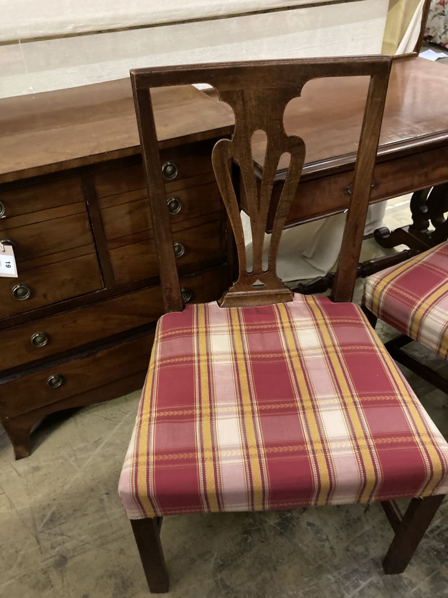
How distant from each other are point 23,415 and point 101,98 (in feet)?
3.22

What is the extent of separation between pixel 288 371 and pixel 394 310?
0.44 meters

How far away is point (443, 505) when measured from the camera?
53.4 inches

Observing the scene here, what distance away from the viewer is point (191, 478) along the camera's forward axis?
85 cm

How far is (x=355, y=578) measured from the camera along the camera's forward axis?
121cm

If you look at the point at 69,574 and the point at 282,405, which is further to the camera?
the point at 69,574

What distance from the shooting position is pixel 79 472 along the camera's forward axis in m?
1.47

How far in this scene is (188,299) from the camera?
4.77ft

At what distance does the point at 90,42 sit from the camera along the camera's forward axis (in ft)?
4.68

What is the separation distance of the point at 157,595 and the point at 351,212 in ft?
3.59

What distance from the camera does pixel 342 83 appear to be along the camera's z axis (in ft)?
5.16

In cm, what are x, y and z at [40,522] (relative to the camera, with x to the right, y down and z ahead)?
(-54, 66, 135)

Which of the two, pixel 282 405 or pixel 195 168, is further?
pixel 195 168

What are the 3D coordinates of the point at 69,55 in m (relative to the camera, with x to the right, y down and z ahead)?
(-0.48, -0.76, 1.42)

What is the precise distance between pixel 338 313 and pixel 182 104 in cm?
70

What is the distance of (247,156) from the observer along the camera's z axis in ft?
3.27

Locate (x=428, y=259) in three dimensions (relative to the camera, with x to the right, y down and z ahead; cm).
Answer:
(61, -12, 136)

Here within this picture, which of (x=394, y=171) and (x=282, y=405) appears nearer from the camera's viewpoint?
(x=282, y=405)

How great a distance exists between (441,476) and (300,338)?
405 mm

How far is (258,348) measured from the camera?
3.54 feet

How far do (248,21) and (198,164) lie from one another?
2.45 feet
